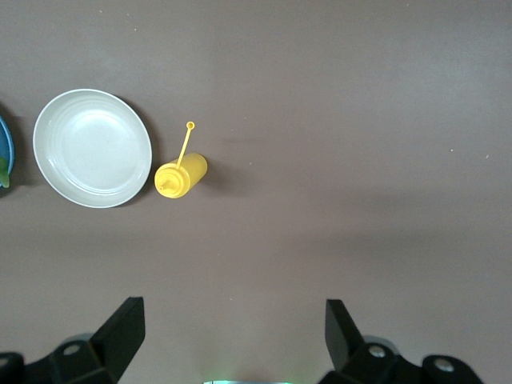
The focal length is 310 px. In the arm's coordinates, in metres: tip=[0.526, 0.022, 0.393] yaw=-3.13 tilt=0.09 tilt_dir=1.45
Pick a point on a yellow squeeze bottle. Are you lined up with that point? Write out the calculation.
Yellow squeeze bottle: pixel (177, 176)
Spot straight below the gripper: (252, 181)
Gap right in the image ≈ -0.093 m
Gap up in the image ≈ 0.034 m
Image right, in the arm's axes = (cos(yaw), sin(yaw)) = (cos(-3.13), sin(-3.13)) = (-1.000, -0.012)
Image up, in the arm's axes = (-sin(yaw), cos(yaw)) = (0.012, -1.000)
Move = gap right × image right + gap up × image up = -0.093 × (-1.000, -0.012) + 0.034 × (0.012, -1.000) = (0.093, -0.033) m
Target = tip + move = (0.526, 0.022) + (0.093, -0.033) = (0.619, -0.011) m
Length of the move = √(0.093² + (-0.033)²) = 0.099 m
Lined up (within 0.02 m)? 0.099 ≥ 0.02, so no
